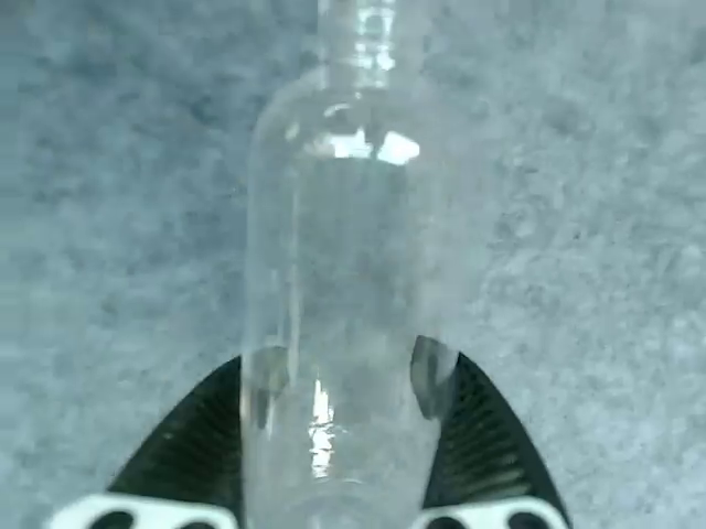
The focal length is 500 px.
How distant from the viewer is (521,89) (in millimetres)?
109

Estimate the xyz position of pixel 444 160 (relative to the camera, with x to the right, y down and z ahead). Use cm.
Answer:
(1.8, -2.4, 11.2)

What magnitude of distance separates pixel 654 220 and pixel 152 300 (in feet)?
0.404

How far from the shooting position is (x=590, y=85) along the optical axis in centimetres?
10.9

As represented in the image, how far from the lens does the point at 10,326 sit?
0.409ft

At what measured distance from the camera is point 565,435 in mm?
139

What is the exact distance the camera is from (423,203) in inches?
4.34

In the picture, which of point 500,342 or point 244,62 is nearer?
point 244,62

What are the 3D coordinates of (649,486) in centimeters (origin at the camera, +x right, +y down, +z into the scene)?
(8.3, 6.5, 14.5)

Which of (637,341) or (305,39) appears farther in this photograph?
(637,341)

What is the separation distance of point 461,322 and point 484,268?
0.61 inches

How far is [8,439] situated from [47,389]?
2.2cm

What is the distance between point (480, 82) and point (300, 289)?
0.060m

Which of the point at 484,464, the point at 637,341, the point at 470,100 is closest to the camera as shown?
the point at 484,464

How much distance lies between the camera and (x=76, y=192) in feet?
0.374

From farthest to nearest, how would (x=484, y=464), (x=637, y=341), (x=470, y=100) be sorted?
(x=637, y=341), (x=470, y=100), (x=484, y=464)

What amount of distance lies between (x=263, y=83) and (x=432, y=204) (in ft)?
0.149

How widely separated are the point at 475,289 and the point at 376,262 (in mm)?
30

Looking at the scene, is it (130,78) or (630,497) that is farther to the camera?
(630,497)

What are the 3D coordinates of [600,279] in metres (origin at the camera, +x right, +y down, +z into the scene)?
(0.058, 0.004, 0.124)

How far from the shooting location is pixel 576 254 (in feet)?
0.398

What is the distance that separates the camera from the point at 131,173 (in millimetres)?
113

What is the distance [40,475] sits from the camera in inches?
5.53
